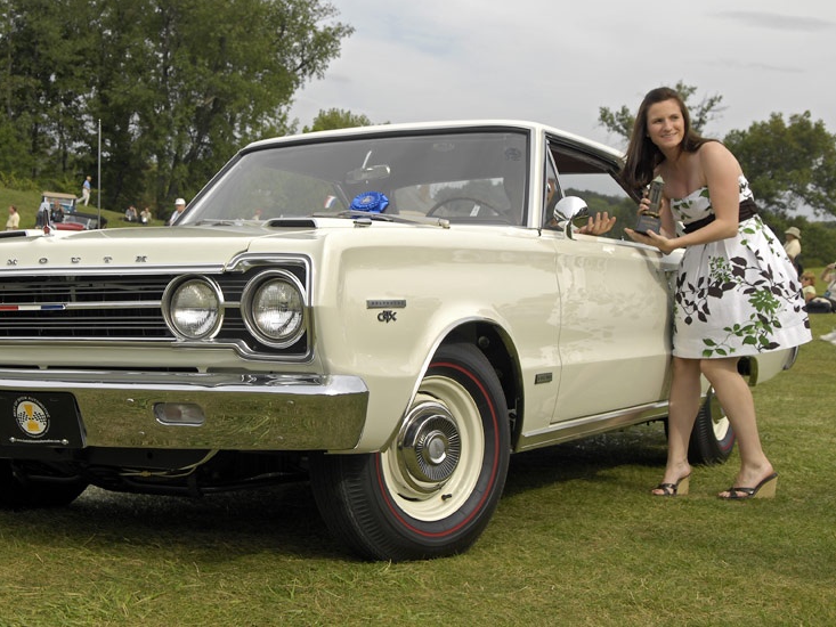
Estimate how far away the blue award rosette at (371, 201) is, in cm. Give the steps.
Opposite edges: (351, 200), (389, 204)
True span ≈ 15.9 cm
Apparent span = sqrt((389 - 351)^2 + (204 - 200)^2) = 38 px
Focal length ≈ 1150 px
Depth = focal length * true span / apparent span = 1150 * 15.9 / 38 = 481.2 cm
